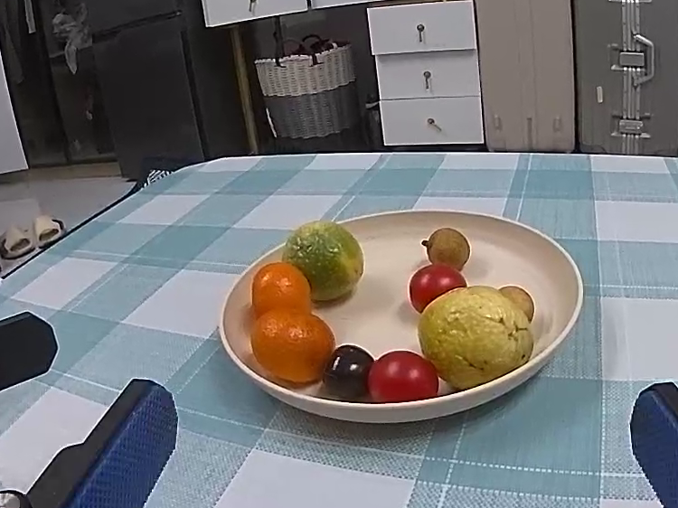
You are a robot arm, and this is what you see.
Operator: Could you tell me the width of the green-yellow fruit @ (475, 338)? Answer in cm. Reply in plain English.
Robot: In reality, the green-yellow fruit @ (475, 338) is 5.1cm wide.
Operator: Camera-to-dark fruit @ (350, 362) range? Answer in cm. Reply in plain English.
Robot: In this image, the depth of the dark fruit @ (350, 362) is roughly 28.8cm.
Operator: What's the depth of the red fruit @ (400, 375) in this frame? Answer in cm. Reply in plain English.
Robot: The depth of the red fruit @ (400, 375) is 27.1cm.
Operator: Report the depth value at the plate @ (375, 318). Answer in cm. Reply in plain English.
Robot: Along the camera's viewing axis, the plate @ (375, 318) is 36.7cm out.
